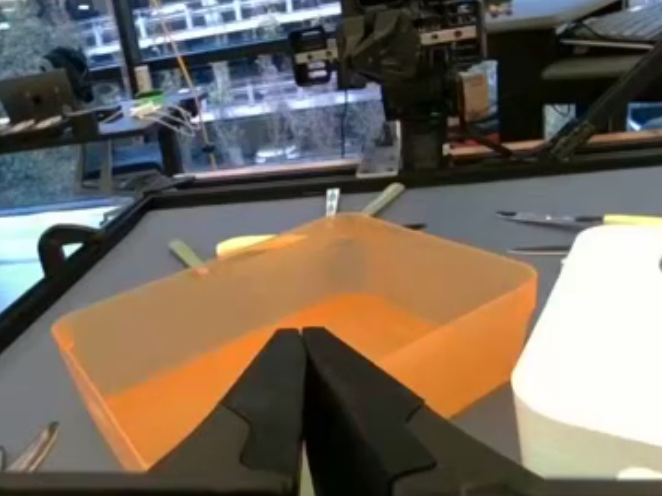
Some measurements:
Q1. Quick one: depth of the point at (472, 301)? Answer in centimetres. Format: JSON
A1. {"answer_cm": 41.0}

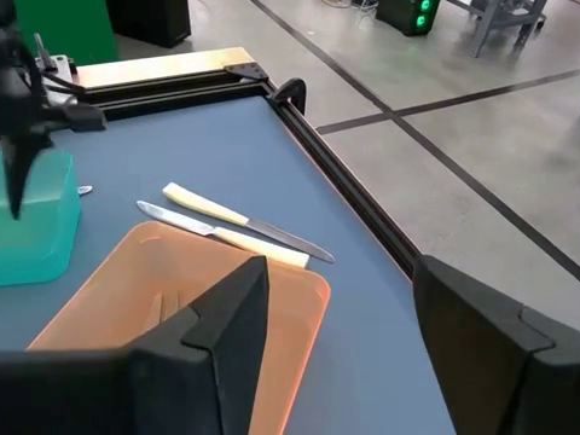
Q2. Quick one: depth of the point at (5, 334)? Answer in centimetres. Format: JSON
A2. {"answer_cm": 34.4}

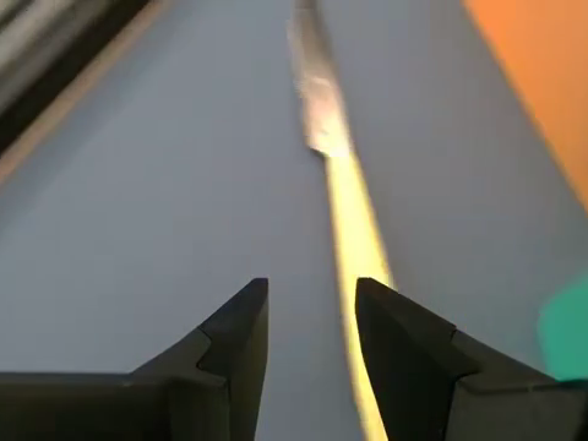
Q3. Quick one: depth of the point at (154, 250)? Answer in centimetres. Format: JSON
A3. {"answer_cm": 16.0}

